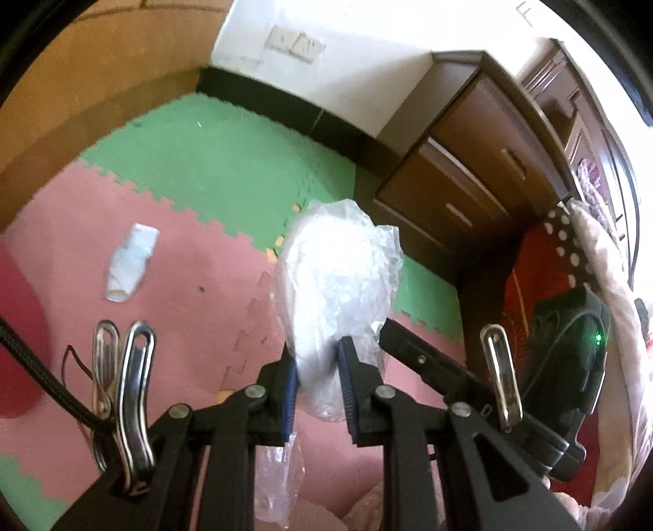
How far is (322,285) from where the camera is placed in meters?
0.121

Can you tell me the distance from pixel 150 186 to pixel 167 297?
0.247m

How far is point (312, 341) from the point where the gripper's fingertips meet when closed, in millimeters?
20

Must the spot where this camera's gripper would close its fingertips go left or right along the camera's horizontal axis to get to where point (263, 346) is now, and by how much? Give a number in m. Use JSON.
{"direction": "left", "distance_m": 0.077}

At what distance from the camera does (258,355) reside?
344mm

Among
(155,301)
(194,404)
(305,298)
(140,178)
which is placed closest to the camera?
(305,298)

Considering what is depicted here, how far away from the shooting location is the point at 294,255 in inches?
4.75

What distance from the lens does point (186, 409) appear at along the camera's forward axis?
66mm

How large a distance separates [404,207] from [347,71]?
1.608ft

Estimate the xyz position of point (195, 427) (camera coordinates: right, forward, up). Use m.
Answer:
(-0.038, 0.063, -0.047)

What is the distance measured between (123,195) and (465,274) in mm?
890

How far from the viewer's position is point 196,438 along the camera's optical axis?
6.1 cm

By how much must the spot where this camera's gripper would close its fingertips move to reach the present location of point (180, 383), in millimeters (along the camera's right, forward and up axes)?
(-176, 141, -101)

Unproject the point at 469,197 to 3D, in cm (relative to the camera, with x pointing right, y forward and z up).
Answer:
(35.1, 47.2, 18.4)

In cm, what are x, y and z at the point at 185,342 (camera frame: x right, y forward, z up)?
(-17.8, 30.2, -8.7)

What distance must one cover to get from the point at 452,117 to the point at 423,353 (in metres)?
0.449

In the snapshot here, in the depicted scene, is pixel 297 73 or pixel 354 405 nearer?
pixel 354 405

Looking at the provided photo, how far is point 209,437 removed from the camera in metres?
0.062

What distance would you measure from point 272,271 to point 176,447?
1.267 feet

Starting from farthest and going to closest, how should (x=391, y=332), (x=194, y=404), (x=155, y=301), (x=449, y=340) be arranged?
(x=449, y=340) > (x=155, y=301) > (x=194, y=404) > (x=391, y=332)

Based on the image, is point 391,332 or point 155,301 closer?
point 391,332

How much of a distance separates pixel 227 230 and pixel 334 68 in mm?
624

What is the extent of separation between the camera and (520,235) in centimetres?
50.1

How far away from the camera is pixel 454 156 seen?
40.8cm

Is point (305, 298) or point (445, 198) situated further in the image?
point (445, 198)

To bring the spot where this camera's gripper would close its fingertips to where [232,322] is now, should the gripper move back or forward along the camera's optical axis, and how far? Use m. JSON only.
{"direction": "forward", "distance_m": 0.220}

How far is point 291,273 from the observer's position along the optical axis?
0.384 ft
